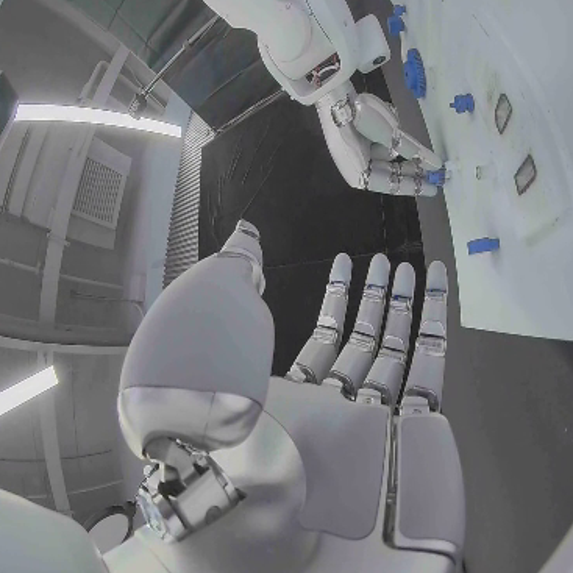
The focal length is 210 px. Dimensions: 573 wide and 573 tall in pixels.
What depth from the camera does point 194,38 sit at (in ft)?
1.598

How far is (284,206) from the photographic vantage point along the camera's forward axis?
3.362 feet

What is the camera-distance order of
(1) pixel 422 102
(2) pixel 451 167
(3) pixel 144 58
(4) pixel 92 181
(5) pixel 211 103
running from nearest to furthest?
(2) pixel 451 167
(1) pixel 422 102
(3) pixel 144 58
(5) pixel 211 103
(4) pixel 92 181

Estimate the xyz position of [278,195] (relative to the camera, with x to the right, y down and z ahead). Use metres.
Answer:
(-0.039, -0.372, 1.047)

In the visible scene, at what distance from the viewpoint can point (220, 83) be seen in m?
1.024

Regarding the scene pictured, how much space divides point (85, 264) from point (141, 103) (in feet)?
6.462

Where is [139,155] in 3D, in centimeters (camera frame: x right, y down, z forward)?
(-165.3, -115.4, 183.4)

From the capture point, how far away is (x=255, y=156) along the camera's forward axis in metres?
1.140

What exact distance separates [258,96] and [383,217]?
1.020 metres

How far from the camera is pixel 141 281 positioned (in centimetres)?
192.4

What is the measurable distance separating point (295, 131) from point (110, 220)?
2.204 m

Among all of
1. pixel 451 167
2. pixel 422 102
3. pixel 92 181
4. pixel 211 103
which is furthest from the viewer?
pixel 92 181

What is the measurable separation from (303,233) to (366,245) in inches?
11.66

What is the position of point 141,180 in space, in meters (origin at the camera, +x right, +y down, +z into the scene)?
(-1.592, -0.905, 1.857)

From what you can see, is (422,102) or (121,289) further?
(121,289)

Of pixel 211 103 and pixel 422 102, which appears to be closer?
pixel 422 102

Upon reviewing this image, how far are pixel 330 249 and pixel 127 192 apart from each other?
2321 millimetres

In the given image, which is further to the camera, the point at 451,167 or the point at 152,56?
the point at 152,56

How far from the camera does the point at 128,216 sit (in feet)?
6.202

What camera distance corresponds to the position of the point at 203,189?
1.438 metres

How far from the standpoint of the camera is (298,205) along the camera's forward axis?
97.8cm

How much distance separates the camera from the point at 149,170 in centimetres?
184.5

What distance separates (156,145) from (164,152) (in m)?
0.146
